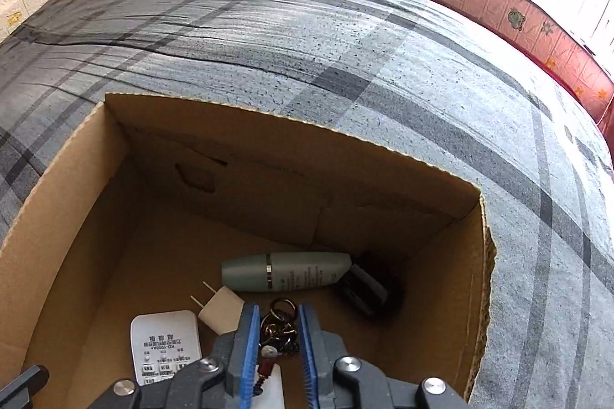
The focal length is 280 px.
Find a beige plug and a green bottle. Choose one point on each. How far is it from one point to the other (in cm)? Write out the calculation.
Beige plug: at (218, 303), depth ≈ 16.6 cm
Green bottle: at (284, 271), depth ≈ 17.9 cm
Offset in the image plane ≈ 4.5 cm
Depth offset = 17.9 - 16.6 = 1.3 cm
Total distance = sqrt(offset in the image plane^2 + depth offset^2) = sqrt(4.5^2 + 1.3^2) = 4.7 cm
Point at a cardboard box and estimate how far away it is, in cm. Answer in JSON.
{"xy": [56, 205], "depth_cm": 11.7}
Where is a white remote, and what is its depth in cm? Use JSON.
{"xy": [163, 346], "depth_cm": 15.5}
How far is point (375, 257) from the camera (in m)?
0.179
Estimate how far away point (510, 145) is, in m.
0.268
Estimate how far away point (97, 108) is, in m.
0.127
